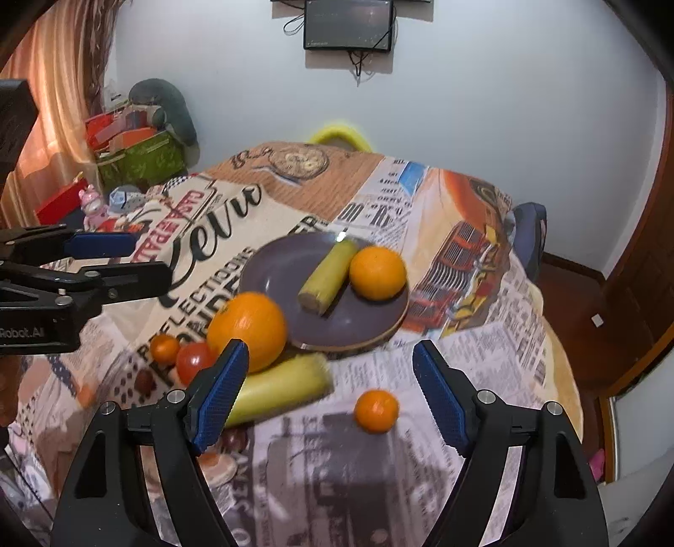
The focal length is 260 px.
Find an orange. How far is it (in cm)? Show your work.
Location: (251, 318)
Endpoints: (221, 308), (278, 356)
Span in pixels = √((278 − 221)² + (356 − 308)²) = 75 px
Actual span ≈ 5.7 cm
Distance = focal length × actual span / span in pixels = 260 × 5.7 / 75 = 19.8 cm
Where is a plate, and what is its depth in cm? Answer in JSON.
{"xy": [354, 323], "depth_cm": 26.7}
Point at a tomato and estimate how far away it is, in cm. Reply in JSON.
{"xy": [164, 346], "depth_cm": 21.0}
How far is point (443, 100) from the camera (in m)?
0.916
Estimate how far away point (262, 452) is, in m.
0.168
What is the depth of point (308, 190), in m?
0.473
